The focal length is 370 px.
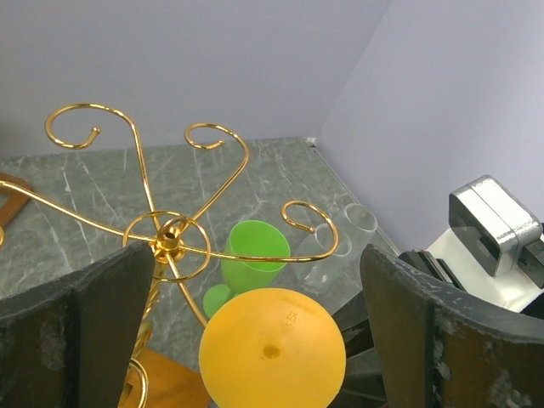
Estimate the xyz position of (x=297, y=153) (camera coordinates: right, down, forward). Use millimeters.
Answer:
(65, -131, 956)

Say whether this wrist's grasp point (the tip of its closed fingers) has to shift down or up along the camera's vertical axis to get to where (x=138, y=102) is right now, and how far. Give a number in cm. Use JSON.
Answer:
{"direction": "up", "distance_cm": 20.9}

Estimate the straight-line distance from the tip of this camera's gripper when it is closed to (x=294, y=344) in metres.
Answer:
0.07

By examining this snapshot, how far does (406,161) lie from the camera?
2.736 feet

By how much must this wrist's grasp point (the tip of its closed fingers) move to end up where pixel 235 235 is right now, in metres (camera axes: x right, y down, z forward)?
(-0.042, 0.024, 0.338)

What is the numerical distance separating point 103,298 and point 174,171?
2.203 feet

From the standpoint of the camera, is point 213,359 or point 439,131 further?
point 439,131

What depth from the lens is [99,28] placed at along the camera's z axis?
0.56 m

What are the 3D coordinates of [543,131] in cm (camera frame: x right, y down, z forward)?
(46.0, -12.3, 61.6)

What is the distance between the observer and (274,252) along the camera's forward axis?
0.51 metres

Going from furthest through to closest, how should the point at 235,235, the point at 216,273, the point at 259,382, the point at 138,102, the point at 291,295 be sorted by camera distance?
1. the point at 138,102
2. the point at 216,273
3. the point at 235,235
4. the point at 291,295
5. the point at 259,382

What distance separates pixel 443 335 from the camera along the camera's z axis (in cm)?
7.8

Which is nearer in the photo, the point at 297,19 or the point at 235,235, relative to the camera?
the point at 235,235

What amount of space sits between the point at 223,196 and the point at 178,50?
286 mm

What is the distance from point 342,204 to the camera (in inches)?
34.61

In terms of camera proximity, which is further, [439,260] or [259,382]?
[439,260]

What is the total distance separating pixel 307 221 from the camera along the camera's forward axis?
2.592ft

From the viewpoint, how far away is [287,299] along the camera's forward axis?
20.9 cm

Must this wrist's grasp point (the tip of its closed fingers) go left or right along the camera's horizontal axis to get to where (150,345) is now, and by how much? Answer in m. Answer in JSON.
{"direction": "left", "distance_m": 0.162}

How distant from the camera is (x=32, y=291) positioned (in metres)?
0.09

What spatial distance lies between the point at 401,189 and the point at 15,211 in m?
0.76

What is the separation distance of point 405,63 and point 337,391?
78.4 centimetres

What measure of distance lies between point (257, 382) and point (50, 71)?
597 mm

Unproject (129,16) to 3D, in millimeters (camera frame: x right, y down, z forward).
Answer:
(-221, -291, 566)

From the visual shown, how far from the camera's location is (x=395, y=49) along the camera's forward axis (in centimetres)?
81.4

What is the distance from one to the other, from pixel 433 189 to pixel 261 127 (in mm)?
423

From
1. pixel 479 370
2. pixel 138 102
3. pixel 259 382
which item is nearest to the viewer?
pixel 479 370
